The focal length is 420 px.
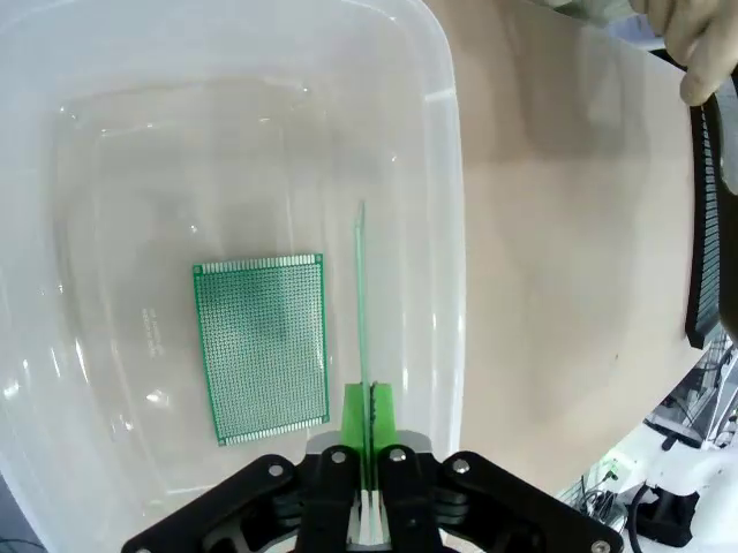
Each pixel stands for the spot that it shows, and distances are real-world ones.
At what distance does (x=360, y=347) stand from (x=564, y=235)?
9.24 inches

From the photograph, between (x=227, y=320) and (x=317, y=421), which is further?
(x=317, y=421)

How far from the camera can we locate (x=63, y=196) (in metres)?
0.180

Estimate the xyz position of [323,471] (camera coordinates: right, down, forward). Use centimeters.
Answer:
(-1.2, 4.8, 9.7)

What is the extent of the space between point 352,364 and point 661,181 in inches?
19.71

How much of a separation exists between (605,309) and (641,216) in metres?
0.137

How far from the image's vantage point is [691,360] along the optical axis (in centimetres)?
68.7

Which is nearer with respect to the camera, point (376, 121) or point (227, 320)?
point (227, 320)

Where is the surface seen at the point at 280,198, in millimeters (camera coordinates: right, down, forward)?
(-53, -49, 241)

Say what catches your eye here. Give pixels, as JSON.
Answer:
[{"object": "PCB", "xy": [361, 312]}]

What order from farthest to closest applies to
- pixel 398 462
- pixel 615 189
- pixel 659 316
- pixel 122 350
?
pixel 659 316 > pixel 615 189 > pixel 122 350 > pixel 398 462

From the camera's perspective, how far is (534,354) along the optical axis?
0.383 metres

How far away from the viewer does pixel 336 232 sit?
0.857 ft

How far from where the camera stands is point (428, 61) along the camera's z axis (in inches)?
6.36

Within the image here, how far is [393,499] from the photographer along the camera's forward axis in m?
0.087

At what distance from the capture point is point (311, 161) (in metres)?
0.245

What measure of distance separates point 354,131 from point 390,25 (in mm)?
103

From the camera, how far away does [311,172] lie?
24.7cm
